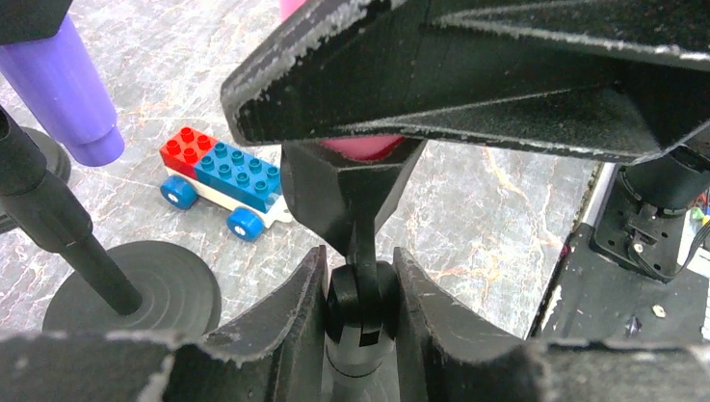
[request] Measured from the camera, is the point at (670, 97) farther than the point at (223, 294)? Reply YES or NO.
[reply] NO.
[request] the depth at the point at (522, 159), in centimetres?
[reply] From the viewpoint of this photo, the point at (522, 159) is 41.7 cm away.
[request] Distance of the point at (350, 117) from the lens, in centimetres?
[reply] The distance from the camera to the point at (350, 117) is 7.1 cm.
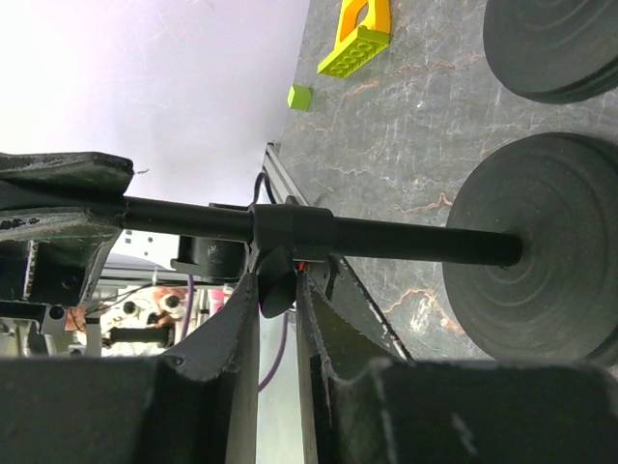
[request] Measured from the camera, is the point at (573, 245) farther than the point at (109, 229)? Reply YES or NO.
[reply] YES.
[request] the depth at the point at (111, 191), in centimetres?
[reply] From the viewpoint of this photo, the point at (111, 191) is 13.5 cm away.
[request] Distance of the point at (482, 248) from the lens, in centimetres?
[reply] The distance from the camera to the point at (482, 248) is 19.6 cm.
